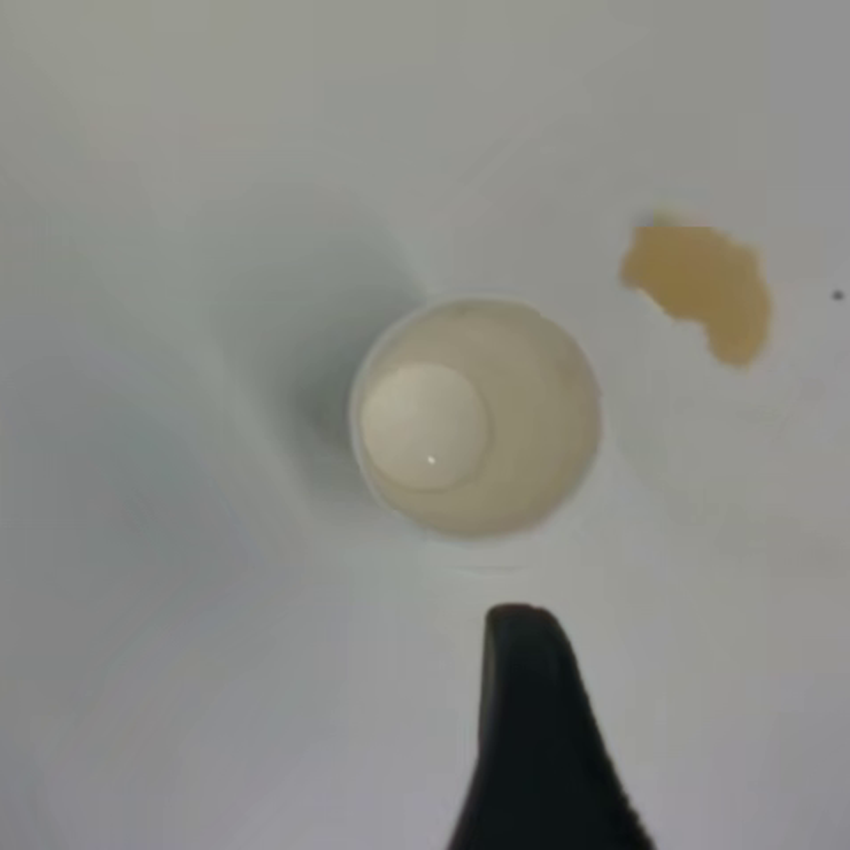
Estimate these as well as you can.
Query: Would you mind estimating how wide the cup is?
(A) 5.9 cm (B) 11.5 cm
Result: B
